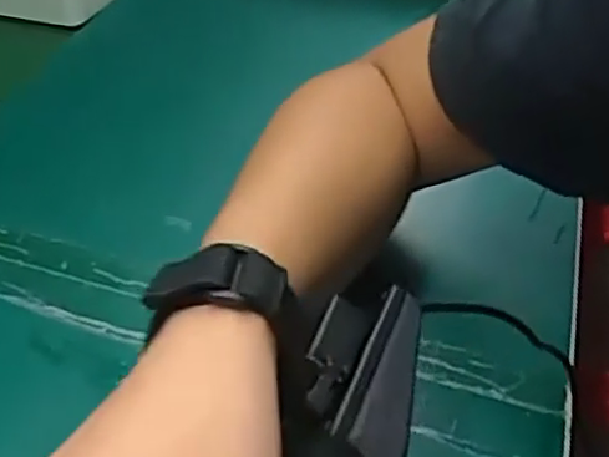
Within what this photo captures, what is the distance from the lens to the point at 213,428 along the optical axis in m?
0.214

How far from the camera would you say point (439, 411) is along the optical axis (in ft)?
1.332

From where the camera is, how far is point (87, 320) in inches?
17.27

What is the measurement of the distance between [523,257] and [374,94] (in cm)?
16.6

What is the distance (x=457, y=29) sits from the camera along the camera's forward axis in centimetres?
36.5

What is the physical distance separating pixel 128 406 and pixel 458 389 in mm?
241

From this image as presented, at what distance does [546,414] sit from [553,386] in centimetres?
1.6

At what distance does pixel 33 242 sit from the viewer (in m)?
0.482

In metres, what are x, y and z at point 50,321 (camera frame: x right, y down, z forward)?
(-0.148, 0.054, 0.437)

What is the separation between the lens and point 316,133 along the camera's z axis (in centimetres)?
35.3

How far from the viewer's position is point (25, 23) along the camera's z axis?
72.6cm

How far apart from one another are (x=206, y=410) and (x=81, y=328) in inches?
9.44

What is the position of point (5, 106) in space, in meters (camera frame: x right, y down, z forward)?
(-0.253, -0.103, 0.619)

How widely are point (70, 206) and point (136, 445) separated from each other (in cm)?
33.3

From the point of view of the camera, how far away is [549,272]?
48.7 cm

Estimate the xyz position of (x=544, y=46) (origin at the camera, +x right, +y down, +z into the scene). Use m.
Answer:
(0.098, -0.076, 0.326)

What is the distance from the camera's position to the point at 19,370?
41.6 cm
